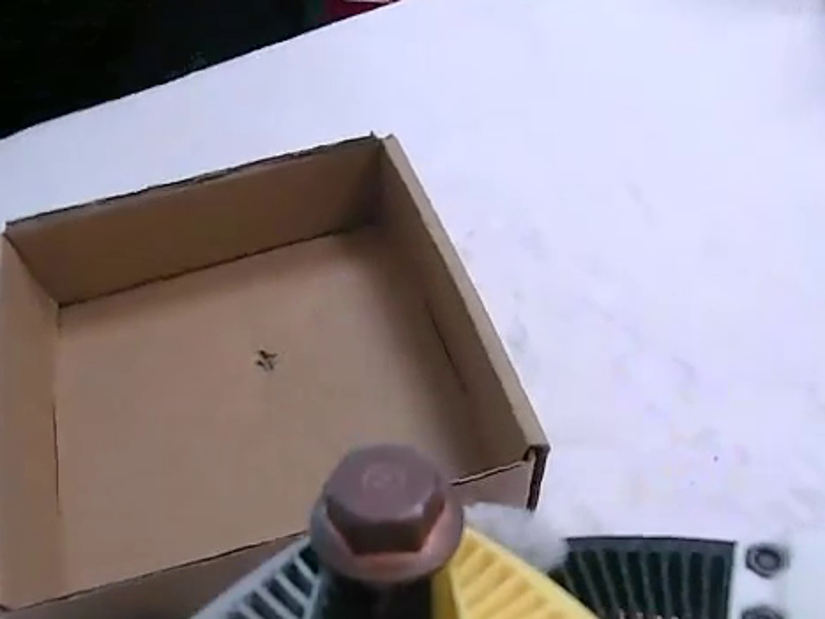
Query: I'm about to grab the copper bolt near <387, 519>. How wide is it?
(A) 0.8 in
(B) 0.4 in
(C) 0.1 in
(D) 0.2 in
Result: (A) 0.8 in
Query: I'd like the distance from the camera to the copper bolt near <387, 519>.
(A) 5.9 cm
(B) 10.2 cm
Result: (B) 10.2 cm
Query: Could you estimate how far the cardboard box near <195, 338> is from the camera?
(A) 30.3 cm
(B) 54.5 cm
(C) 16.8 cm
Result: (A) 30.3 cm
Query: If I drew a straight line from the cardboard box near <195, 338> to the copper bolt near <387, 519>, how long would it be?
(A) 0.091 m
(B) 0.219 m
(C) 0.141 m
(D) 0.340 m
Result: (B) 0.219 m
